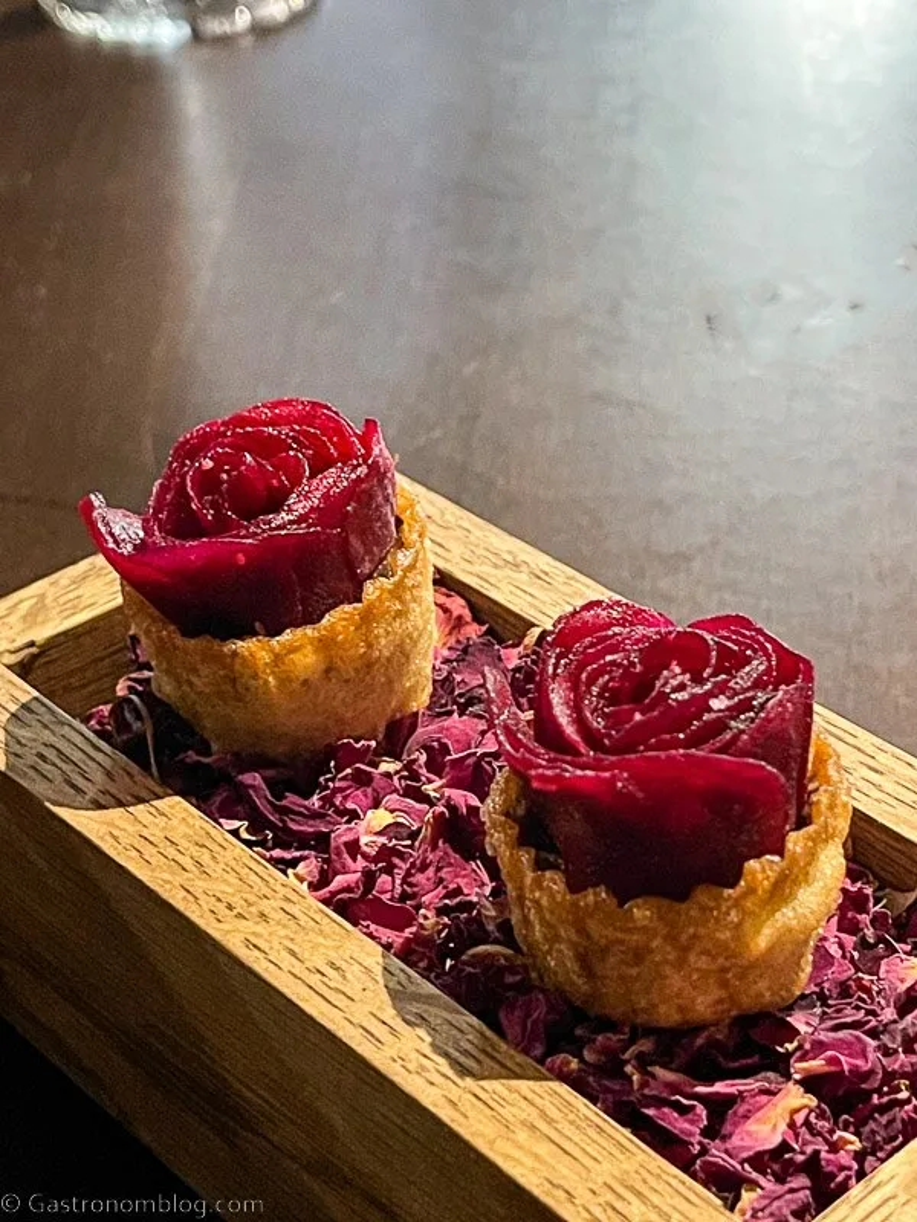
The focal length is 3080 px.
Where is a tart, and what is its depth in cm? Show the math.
Pixel: (668, 816)
Edges: (635, 605), (696, 1024)
Span in pixels = √((696 − 635)² + (1024 − 605)²) = 423 px
True span ≈ 4.9 cm
Distance = focal length × true span / span in pixels = 3080 × 4.9 / 423 = 35.7 cm
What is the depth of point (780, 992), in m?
0.36
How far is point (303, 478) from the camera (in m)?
0.40
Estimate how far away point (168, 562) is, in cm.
39.2
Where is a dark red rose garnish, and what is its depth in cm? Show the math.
Pixel: (661, 746)
Edges: (495, 730), (807, 761)
Span in pixels = √((807 − 495)² + (761 − 730)²) = 314 px
True span ≈ 3.6 cm
Distance = focal length × true span / span in pixels = 3080 × 3.6 / 314 = 35.3 cm
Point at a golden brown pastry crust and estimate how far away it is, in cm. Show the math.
Pixel: (690, 932)
Edges: (518, 938), (836, 901)
Span in pixels = √((836 − 518)² + (938 − 901)²) = 320 px
True span ≈ 3.7 cm
Distance = focal length × true span / span in pixels = 3080 × 3.7 / 320 = 35.6 cm
